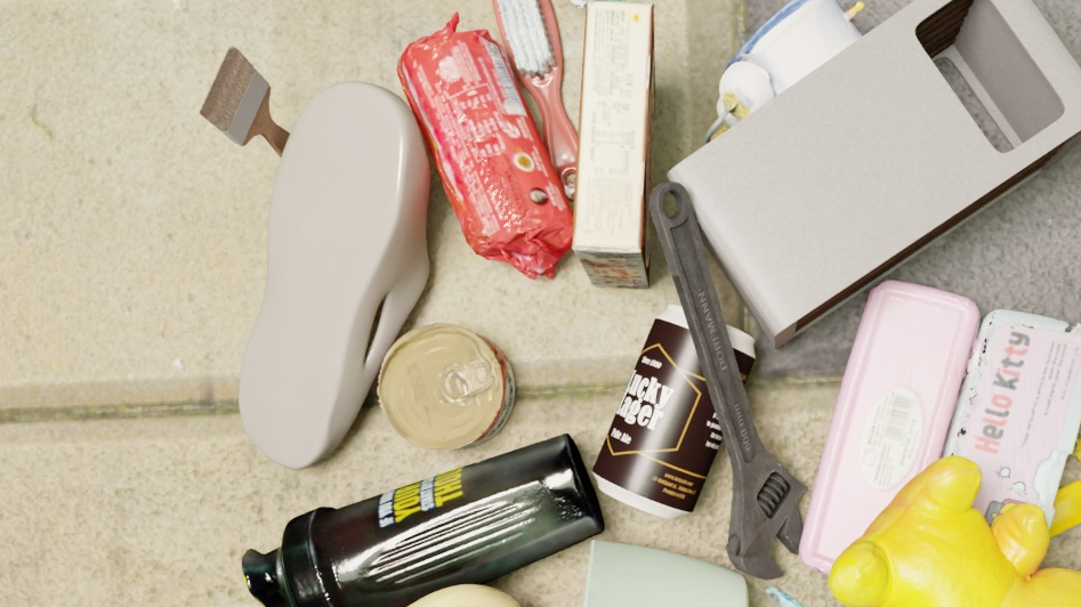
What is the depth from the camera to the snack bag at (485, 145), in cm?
69.6
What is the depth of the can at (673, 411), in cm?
68.5
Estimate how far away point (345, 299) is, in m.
0.675
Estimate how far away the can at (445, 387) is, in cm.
71.5
